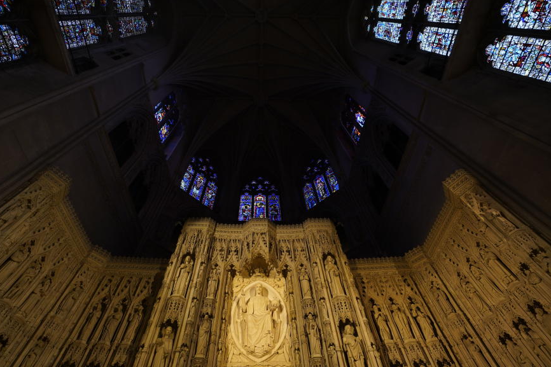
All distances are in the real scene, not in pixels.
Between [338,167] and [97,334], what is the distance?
1268cm

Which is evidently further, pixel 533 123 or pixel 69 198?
pixel 69 198

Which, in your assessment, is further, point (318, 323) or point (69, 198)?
point (69, 198)

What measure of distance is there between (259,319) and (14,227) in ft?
16.1

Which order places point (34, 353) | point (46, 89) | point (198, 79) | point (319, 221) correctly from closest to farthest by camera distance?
point (34, 353)
point (46, 89)
point (319, 221)
point (198, 79)

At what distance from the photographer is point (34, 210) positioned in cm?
573

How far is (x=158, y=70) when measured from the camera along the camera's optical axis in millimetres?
13068

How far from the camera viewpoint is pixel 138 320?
273 inches

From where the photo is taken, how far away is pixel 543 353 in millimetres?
4932

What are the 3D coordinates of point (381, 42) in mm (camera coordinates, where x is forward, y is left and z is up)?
(13128, -4441, 5913)

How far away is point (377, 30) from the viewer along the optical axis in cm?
1379

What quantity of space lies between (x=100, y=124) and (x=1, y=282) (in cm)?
474

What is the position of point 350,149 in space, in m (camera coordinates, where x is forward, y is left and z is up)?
(15.75, -3.73, 1.69)

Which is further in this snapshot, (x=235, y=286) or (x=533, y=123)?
(x=235, y=286)

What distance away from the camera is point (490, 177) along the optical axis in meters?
6.30

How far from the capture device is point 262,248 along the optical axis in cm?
811

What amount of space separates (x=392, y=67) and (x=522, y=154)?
5959 mm

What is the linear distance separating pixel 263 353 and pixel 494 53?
353 inches

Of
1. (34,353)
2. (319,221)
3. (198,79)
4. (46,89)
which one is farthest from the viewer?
(198,79)

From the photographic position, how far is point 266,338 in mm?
6452

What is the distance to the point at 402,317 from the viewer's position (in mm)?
7180

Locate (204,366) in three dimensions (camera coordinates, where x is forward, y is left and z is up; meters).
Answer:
(5.62, 1.27, -3.26)

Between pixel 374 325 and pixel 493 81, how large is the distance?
20.7ft
